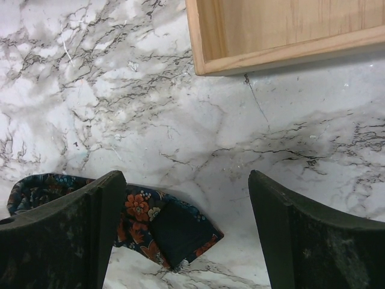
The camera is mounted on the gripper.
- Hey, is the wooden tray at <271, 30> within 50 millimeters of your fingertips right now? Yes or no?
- no
